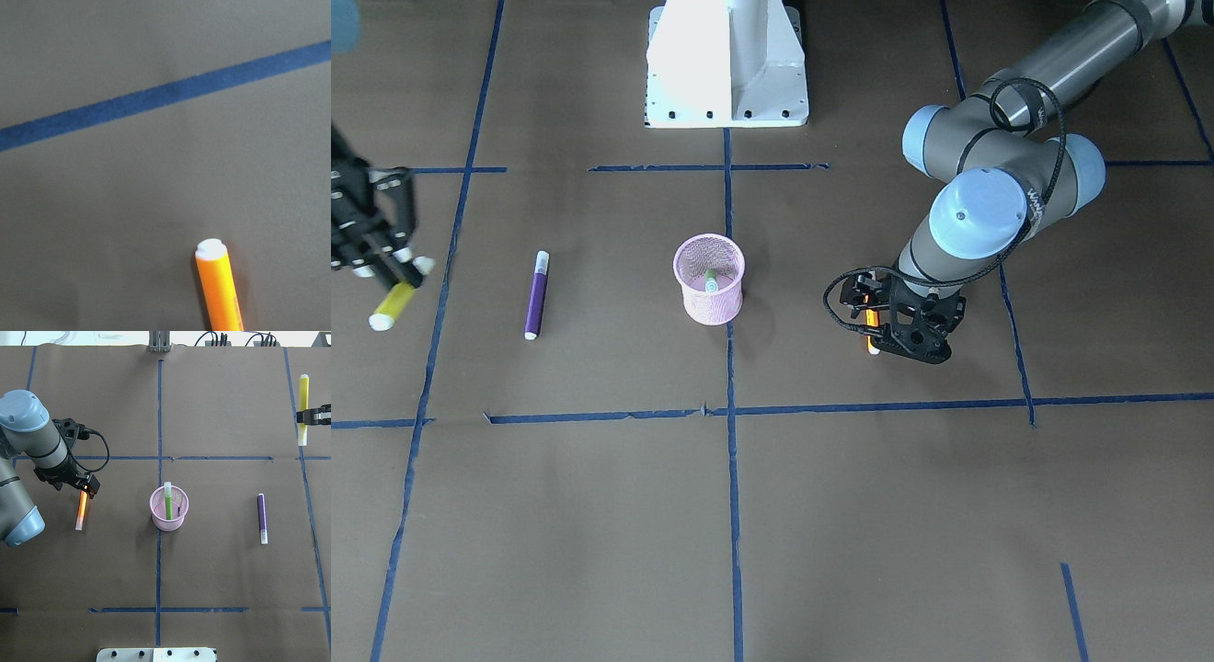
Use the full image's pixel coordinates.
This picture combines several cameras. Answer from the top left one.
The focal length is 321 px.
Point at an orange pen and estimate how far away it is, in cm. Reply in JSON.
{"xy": [220, 293], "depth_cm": 15.9}
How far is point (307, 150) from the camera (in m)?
0.17
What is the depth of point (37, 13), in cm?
14.9
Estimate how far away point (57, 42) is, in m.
0.15
